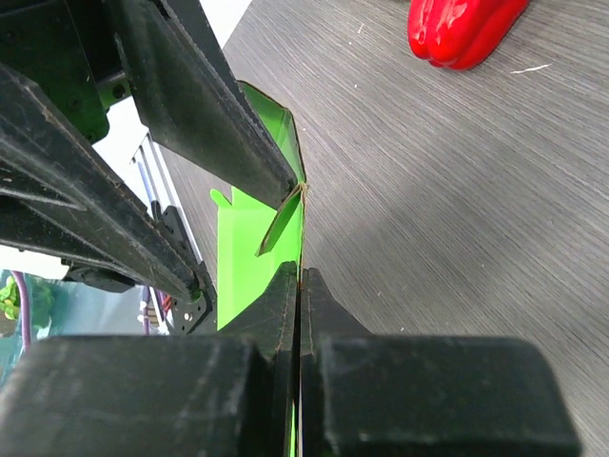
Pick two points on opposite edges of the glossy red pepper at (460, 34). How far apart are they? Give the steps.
True size ≈ 7.0 cm
Edge pixels: (407, 34), (504, 34)
Apparent size = 504 − 407 = 97 px
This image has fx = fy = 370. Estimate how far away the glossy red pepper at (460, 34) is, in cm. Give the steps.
Depth = focal length × true size / apparent size = 370 × 7.0 / 97 = 26.7 cm
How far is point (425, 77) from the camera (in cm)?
32.2
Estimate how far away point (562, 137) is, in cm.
24.4
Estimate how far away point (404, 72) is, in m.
0.337
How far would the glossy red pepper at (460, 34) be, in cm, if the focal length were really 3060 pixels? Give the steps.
Depth = focal length × true size / apparent size = 3060 × 7.0 / 97 = 220.8 cm
